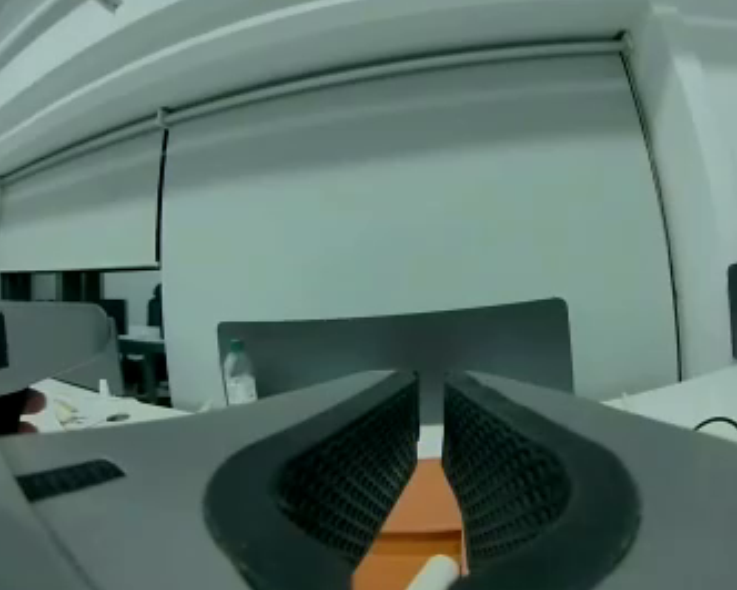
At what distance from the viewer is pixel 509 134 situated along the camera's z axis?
2.886 feet

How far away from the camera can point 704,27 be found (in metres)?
0.483

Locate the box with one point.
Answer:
(407,529)

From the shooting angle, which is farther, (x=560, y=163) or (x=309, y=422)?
(x=560, y=163)

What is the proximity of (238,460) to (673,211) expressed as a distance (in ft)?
3.785

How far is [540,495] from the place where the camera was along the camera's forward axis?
63 mm

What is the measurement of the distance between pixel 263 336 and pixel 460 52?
3.375 ft

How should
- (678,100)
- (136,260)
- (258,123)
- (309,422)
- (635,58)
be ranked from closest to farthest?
1. (309,422)
2. (678,100)
3. (635,58)
4. (258,123)
5. (136,260)

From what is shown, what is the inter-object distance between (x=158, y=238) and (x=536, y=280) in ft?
4.583

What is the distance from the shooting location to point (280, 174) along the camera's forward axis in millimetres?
1101

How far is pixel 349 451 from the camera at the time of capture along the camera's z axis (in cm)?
8.4

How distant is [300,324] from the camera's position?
79.8cm

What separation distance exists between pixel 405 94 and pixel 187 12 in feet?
2.822

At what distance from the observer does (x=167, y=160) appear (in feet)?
4.110

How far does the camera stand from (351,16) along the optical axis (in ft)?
2.527

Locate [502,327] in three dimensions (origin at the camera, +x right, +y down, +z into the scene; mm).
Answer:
(278, 76, 681)

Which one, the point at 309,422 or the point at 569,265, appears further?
the point at 569,265

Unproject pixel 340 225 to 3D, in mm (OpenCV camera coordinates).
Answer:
(-91, -216, 1050)
